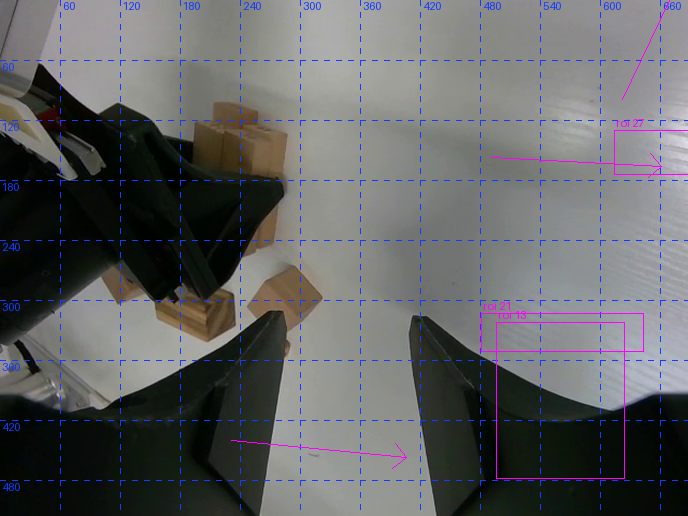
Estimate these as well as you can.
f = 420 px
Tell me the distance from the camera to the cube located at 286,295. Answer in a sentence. The distance between the lens and the cube located at 286,295 is 26.5 centimeters.
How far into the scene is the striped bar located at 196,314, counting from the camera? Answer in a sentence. The scene depth at the striped bar located at 196,314 is 31.1 centimeters.
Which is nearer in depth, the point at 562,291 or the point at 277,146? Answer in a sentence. Of the point at 562,291 and the point at 277,146, the lower depth value goes to the point at 562,291.
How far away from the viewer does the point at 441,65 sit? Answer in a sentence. The z-distance from the camera to the point at 441,65 is 19.9 centimeters.
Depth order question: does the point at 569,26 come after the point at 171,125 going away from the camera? no
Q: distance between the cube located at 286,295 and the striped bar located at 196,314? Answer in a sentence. The cube located at 286,295 and the striped bar located at 196,314 are 8.9 centimeters apart.
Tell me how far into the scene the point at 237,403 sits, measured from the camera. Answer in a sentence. The estimated depth of the point at 237,403 from the camera is 8.7 centimeters.
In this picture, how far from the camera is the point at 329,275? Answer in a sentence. The scene depth at the point at 329,275 is 27.2 centimeters.
